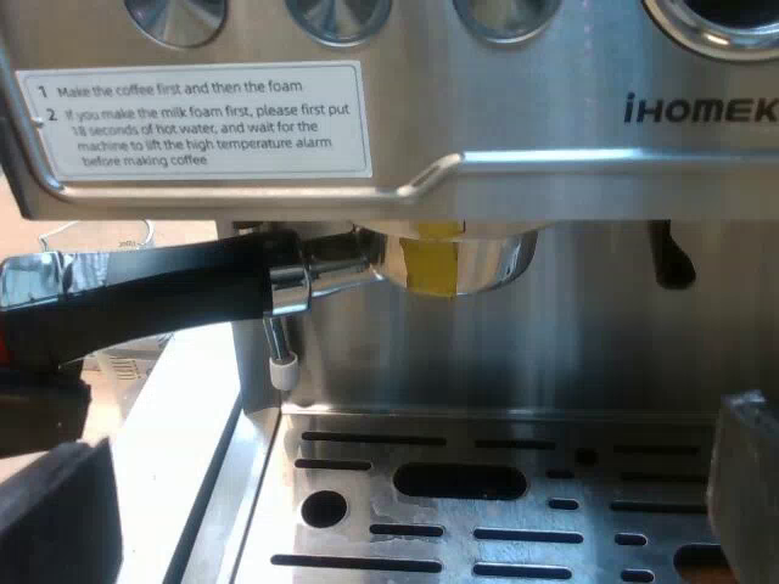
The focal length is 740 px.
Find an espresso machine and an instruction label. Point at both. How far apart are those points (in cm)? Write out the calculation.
Espresso machine: pixel (548, 158), depth ≈ 15.1 cm
Instruction label: pixel (195, 122), depth ≈ 15.2 cm
Offset in the image plane ≈ 7.2 cm
Depth offset = 15.2 - 15.1 = 0.1 cm
Straight-line distance = sqrt(offset in the image plane^2 + depth offset^2) = sqrt(7.2^2 + 0.1^2) = 7.2 cm
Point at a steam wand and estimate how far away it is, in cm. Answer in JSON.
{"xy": [280, 353], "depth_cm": 32.8}
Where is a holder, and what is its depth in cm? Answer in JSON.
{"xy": [457, 262], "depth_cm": 20.7}
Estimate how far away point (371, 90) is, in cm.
14.5
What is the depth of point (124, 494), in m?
0.327
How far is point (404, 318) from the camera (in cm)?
32.2
